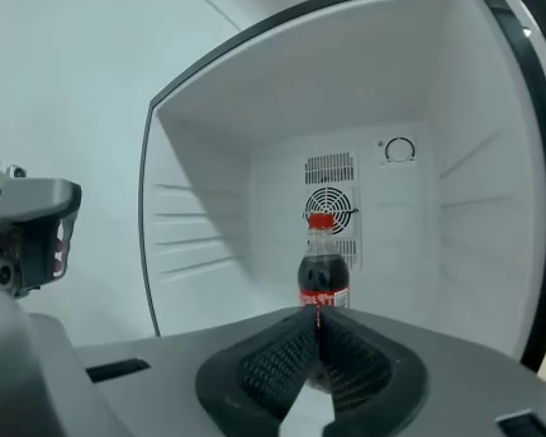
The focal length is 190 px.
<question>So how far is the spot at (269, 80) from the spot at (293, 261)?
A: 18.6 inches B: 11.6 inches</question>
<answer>B: 11.6 inches</answer>
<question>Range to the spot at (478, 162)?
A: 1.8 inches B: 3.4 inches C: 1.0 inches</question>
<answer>B: 3.4 inches</answer>
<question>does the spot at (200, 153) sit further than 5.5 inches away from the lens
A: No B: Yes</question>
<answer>B: Yes</answer>
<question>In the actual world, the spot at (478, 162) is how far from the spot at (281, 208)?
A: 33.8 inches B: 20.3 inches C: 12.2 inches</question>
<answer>C: 12.2 inches</answer>
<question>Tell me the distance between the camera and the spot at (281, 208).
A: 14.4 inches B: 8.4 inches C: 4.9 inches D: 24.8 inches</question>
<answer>A: 14.4 inches</answer>
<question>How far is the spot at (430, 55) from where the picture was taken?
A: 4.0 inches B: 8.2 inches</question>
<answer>A: 4.0 inches</answer>
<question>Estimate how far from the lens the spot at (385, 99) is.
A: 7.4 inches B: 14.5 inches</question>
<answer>A: 7.4 inches</answer>
